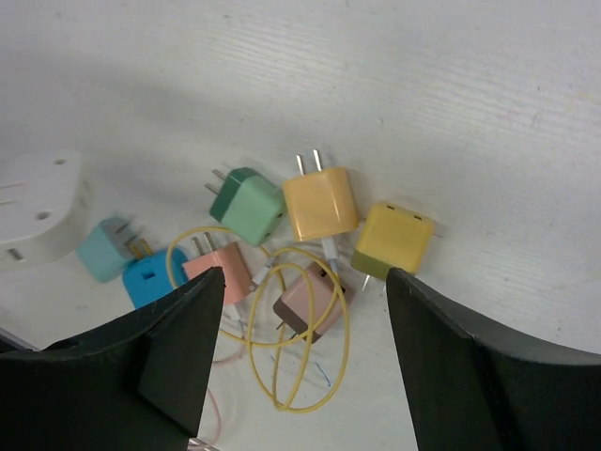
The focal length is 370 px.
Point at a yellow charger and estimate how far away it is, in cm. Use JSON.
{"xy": [395, 234], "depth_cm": 22.6}
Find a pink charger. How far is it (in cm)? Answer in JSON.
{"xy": [226, 257], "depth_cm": 27.7}
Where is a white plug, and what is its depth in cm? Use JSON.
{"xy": [44, 187], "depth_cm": 16.4}
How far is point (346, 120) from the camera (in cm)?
24.5
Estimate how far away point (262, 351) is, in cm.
31.3
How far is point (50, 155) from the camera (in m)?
0.184
